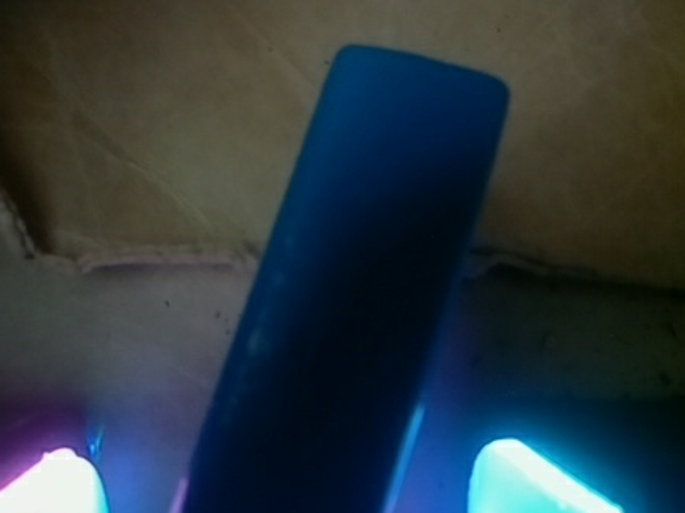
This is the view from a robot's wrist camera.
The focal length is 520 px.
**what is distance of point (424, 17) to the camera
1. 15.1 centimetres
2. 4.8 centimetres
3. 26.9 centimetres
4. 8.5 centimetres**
4.

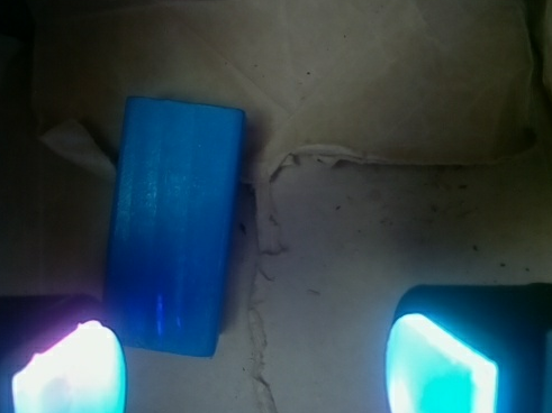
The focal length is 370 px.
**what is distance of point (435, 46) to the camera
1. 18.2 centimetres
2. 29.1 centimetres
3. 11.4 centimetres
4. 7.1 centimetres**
3.

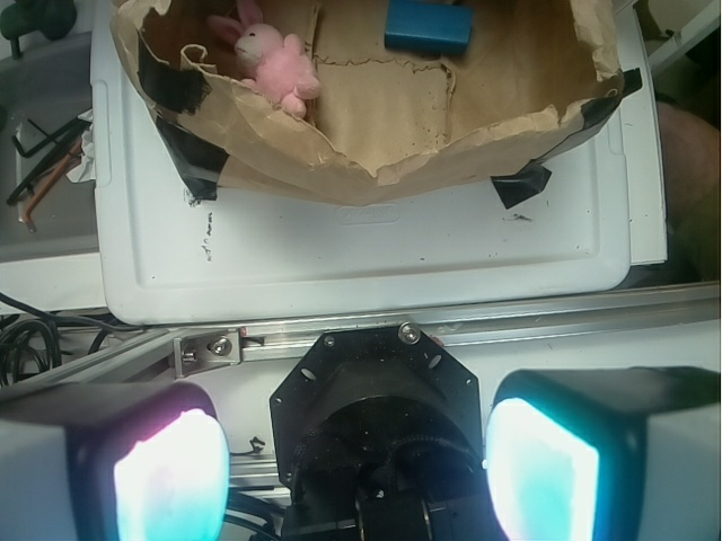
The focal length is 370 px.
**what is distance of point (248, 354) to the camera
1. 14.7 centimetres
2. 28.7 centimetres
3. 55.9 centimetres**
2.

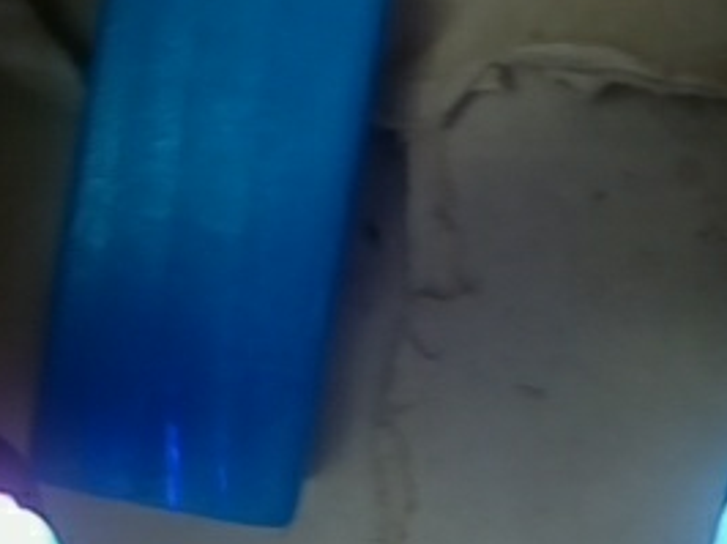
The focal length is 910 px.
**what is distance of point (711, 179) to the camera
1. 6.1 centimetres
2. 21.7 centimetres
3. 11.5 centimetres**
3.

